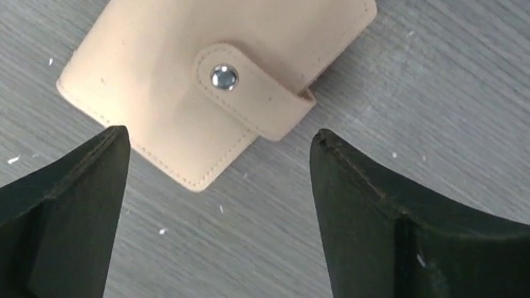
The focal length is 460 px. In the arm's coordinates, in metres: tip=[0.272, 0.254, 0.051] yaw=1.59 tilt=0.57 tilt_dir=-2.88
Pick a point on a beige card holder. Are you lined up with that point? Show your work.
Beige card holder: at (184, 50)
Where the gripper would land: (225, 114)
Error right in the image ≈ -0.016 m
Error up in the image ≈ 0.023 m
Image right, in the arm's axes = (cos(yaw), sin(yaw)) = (cos(1.59), sin(1.59)) = (-0.019, 1.000)
Image up, in the arm's axes = (-sin(yaw), cos(yaw)) = (-1.000, -0.019)
Move = error right × image right + error up × image up = -0.016 × (-0.019, 1.000) + 0.023 × (-1.000, -0.019) = (-0.023, -0.016) m
Goal = tip + move = (0.272, 0.254) + (-0.023, -0.016) = (0.249, 0.238) m
Distance to move = √((-0.023)² + (-0.016)²) = 0.028 m
Lined up (within 0.02 m)? 0.028 ≥ 0.02, so no
